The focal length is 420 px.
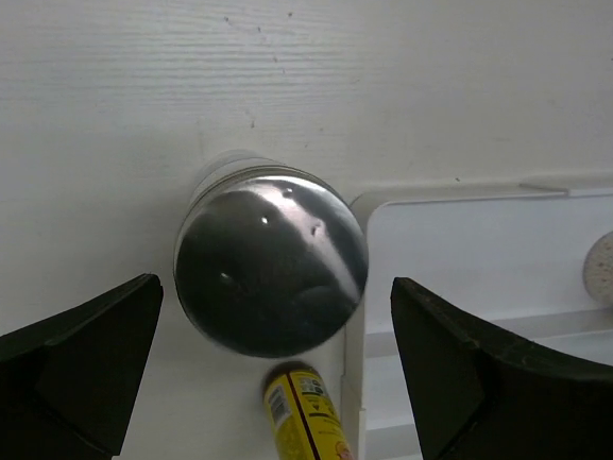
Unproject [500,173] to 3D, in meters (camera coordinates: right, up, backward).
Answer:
(0.137, 0.040, -0.300)

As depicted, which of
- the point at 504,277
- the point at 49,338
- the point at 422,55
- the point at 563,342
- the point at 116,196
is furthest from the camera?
the point at 563,342

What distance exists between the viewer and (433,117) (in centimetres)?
27.9

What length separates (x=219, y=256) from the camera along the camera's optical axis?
0.371 feet

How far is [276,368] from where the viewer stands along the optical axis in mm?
293

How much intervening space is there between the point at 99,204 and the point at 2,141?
0.06 metres

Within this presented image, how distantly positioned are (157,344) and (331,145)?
0.17 meters

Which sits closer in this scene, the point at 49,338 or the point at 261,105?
the point at 49,338

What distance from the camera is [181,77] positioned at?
239mm

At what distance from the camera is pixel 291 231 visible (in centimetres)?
11.5

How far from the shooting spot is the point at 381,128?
27.3 centimetres

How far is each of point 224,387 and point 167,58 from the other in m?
0.22

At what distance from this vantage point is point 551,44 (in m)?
0.29

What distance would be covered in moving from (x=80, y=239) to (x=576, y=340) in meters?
0.38

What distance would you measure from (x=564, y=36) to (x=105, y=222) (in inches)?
12.71

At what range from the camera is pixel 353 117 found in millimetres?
267

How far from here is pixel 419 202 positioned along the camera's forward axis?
0.925 feet

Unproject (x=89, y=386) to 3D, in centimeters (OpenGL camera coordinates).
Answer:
(-5.2, -3.8, -9.7)

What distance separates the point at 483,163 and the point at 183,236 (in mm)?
245

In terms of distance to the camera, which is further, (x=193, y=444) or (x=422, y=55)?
(x=193, y=444)

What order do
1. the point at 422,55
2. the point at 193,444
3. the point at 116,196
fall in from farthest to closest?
the point at 193,444
the point at 422,55
the point at 116,196

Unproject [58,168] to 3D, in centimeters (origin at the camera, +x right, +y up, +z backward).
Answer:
(-14.3, 3.6, -23.4)

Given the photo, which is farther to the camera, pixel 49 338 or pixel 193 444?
pixel 193 444
